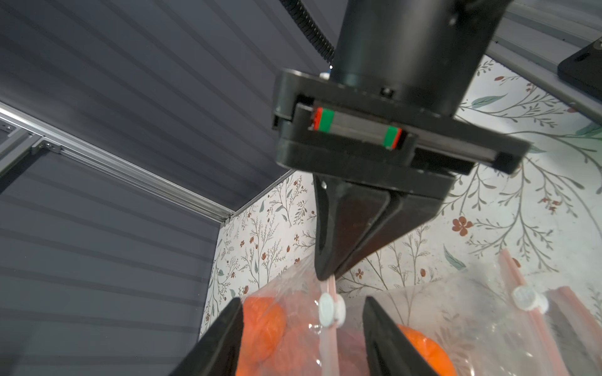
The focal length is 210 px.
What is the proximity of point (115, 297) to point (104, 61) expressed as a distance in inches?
17.20

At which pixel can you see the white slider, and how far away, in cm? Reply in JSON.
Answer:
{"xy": [330, 311], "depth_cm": 11.3}

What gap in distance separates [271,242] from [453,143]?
1.370 feet

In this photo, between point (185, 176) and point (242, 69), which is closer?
point (242, 69)

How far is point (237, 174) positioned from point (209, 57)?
0.967ft

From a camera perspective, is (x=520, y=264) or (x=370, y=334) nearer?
(x=370, y=334)

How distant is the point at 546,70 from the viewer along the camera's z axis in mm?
241

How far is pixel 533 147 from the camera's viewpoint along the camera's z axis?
8.60 inches

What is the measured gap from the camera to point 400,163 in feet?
0.249

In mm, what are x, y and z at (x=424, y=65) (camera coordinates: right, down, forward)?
(40, -38, 69)

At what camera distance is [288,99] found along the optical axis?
0.066m

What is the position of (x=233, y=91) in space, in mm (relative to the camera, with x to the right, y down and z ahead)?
(-141, -186, 439)

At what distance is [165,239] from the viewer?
0.567m

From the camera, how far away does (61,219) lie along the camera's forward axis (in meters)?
0.436

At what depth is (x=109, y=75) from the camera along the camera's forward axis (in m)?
0.400

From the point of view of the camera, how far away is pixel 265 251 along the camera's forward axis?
454 millimetres

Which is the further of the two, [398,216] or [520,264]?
[520,264]

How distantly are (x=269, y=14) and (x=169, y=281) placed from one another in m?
0.593
